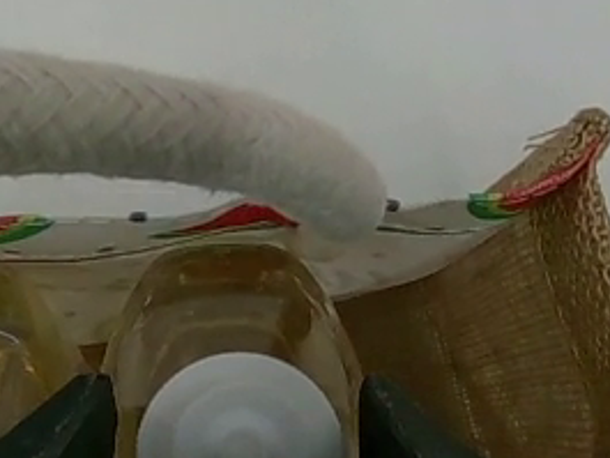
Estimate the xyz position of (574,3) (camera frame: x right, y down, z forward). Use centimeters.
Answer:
(10.3, -8.7, 36.3)

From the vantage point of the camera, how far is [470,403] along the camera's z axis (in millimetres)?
301

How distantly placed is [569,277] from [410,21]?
195 mm

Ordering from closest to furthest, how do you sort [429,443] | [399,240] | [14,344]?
[429,443] < [14,344] < [399,240]

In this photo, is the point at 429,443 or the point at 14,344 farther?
the point at 14,344

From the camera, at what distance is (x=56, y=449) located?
0.11 meters

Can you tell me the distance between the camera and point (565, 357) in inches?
7.75

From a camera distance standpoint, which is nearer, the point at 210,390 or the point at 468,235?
the point at 210,390

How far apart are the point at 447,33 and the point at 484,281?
14.3 centimetres

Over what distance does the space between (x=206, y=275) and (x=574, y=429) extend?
0.284 ft

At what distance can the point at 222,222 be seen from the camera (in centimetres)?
17.2

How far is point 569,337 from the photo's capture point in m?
0.19

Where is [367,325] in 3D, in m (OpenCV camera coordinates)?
(0.021, 0.034, 0.315)

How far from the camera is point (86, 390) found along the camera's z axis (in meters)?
0.13

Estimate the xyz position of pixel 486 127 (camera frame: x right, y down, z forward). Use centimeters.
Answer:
(6.7, -3.7, 34.3)

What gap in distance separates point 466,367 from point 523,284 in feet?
0.30

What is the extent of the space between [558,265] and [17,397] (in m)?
0.11

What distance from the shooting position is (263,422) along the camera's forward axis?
123 mm

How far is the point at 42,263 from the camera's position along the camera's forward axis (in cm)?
17.8

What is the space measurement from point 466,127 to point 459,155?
0.038 ft

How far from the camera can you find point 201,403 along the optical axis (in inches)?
4.92

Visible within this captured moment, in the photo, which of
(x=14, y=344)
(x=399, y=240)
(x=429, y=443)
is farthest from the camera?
(x=399, y=240)

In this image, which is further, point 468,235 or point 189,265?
point 468,235
